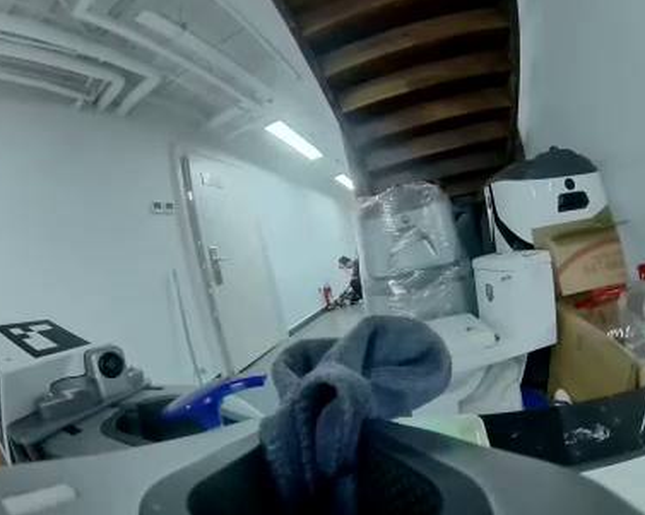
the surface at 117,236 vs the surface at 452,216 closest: the surface at 452,216
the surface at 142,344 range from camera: 4.7ft
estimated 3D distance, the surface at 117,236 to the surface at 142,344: 2.4ft
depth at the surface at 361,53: 4.4ft
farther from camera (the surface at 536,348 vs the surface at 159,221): the surface at 159,221
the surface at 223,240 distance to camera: 7.4ft
